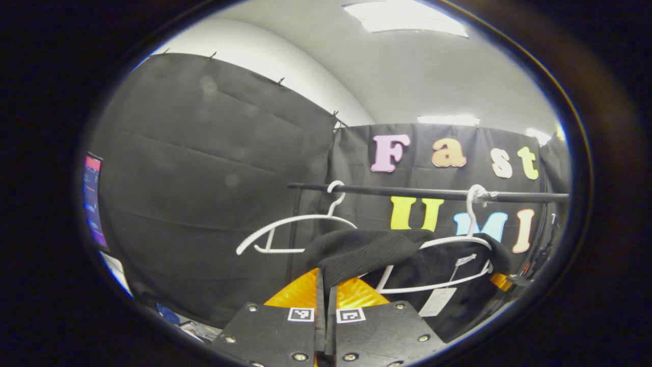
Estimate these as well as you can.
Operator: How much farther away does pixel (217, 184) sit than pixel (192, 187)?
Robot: Around 10.6 cm.
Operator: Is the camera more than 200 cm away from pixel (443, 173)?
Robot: No.
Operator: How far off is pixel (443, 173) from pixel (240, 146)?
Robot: Around 126.1 cm.
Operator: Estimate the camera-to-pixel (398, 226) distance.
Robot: Around 88.1 cm.
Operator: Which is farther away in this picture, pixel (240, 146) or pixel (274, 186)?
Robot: Pixel (274, 186).
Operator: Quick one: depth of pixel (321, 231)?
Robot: Around 107.9 cm.
